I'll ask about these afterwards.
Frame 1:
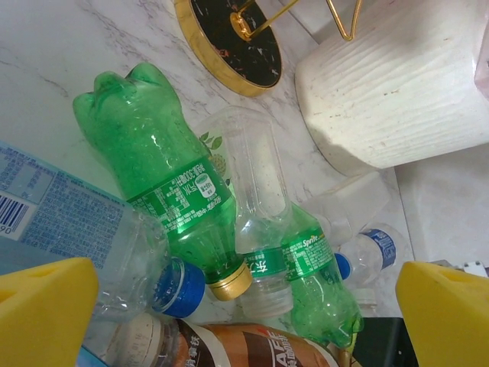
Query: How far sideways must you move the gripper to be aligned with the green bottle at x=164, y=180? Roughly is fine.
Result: left by 5 cm
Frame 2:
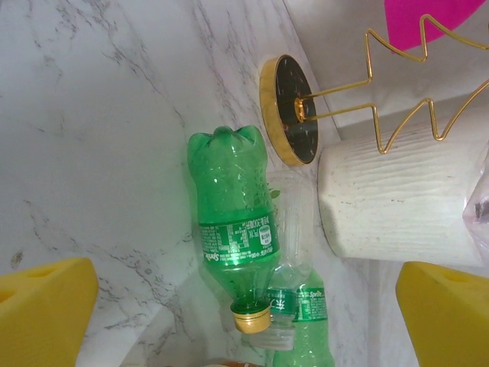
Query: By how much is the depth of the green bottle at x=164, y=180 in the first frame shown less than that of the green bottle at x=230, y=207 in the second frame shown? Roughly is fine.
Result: 5 cm
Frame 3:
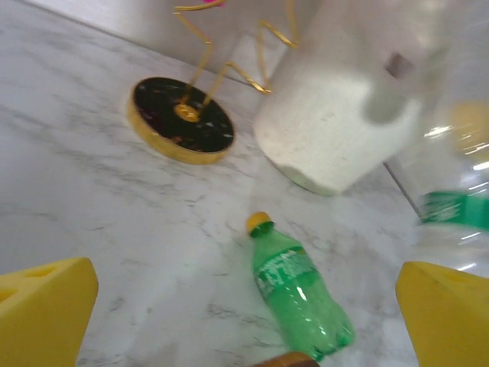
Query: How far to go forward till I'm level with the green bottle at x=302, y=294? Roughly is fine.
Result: about 12 cm
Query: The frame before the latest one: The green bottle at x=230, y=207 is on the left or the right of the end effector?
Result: left
